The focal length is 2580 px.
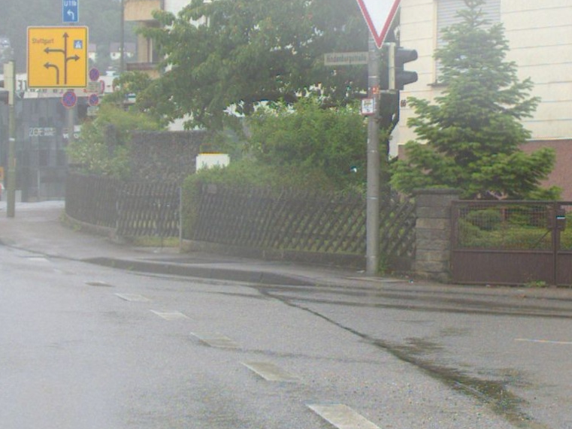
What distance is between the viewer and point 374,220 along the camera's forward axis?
1279 inches

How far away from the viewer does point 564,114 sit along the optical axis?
35.8 m

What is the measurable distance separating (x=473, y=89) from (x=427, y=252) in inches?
84.9

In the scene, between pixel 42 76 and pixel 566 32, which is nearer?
pixel 566 32

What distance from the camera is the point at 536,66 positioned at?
36.4m

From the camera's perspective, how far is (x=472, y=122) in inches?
1277

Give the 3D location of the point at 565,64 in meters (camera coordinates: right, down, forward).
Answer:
(3.88, -2.05, 35.78)

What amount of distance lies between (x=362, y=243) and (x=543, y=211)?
236 cm

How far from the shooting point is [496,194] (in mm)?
32262

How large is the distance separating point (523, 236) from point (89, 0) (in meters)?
32.5

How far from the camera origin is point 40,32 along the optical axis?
204 feet

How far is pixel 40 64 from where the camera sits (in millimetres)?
62258

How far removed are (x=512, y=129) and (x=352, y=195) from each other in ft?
14.9

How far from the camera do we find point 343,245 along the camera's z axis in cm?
3315

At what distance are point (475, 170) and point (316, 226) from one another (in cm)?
255

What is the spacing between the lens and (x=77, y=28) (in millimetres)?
62301

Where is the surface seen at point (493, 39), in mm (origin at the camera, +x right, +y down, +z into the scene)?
(2600, -2188, 32379)

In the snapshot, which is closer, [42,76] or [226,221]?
[226,221]

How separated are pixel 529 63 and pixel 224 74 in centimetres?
999

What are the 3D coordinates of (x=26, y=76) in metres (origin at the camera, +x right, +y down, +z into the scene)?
(-6.29, -3.33, 62.30)
